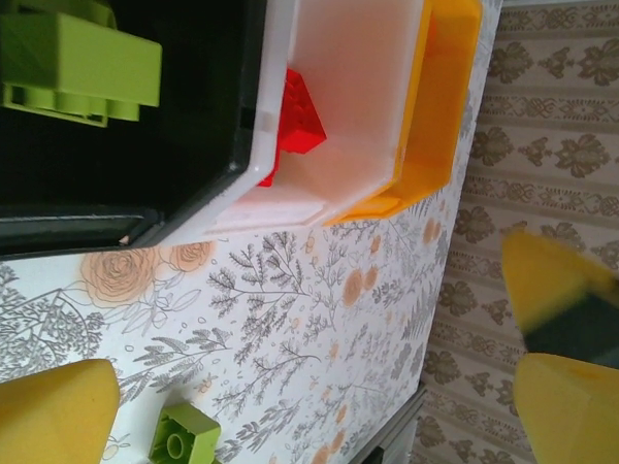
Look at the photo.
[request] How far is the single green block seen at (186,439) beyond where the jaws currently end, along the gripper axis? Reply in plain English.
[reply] The forward distance from the fingertips along the tool axis to the single green block seen at (186,439) is 8.2 cm.
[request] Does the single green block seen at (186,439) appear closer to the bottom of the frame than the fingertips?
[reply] Yes.
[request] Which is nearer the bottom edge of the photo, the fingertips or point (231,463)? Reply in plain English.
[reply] Point (231,463) is closer to the bottom edge than the fingertips.
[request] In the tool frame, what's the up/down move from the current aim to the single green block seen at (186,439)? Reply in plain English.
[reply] Measured in the wrist cam image, the single green block seen at (186,439)'s vertical distance from the end effector's aim line is 13.7 cm down.
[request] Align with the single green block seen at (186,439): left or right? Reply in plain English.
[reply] In the photo, the single green block seen at (186,439) is found to the left of the gripper.
